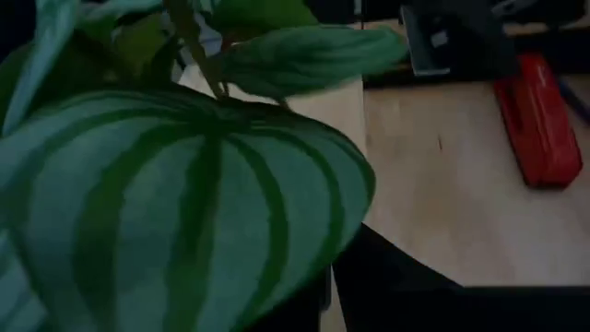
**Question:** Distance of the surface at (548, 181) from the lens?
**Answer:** Somewhere near 12.1 inches.

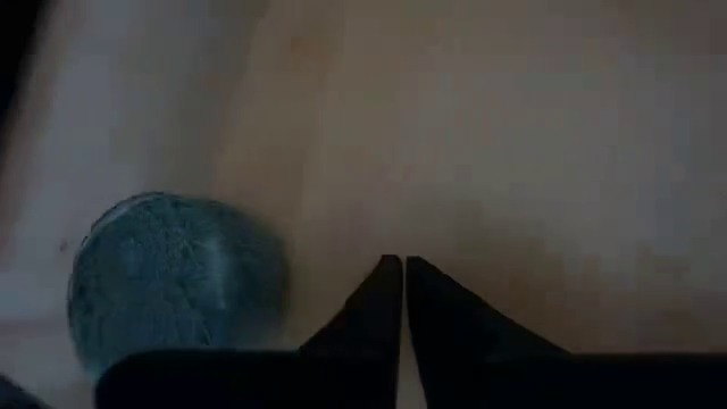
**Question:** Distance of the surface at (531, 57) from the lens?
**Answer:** Somewhere near 4.8 inches.

